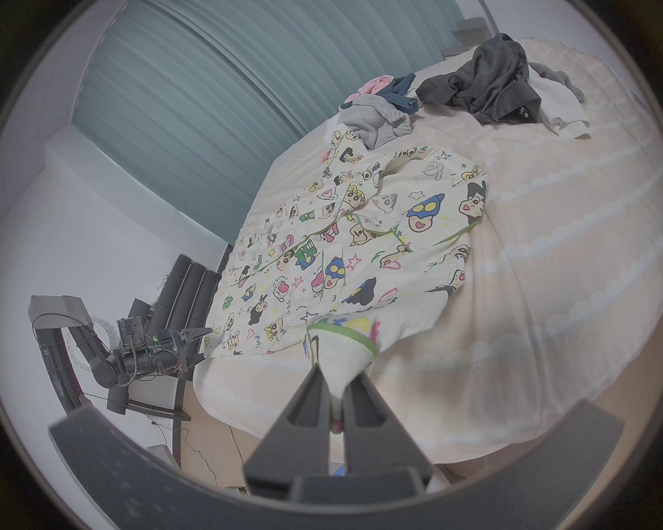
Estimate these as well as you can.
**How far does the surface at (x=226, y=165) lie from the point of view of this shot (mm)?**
It's roughly 1418 mm from the lens.

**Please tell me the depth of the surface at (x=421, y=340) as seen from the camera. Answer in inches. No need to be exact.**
Roughly 6 in from the viewpoint.

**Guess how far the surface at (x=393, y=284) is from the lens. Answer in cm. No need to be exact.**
17 cm from the camera.

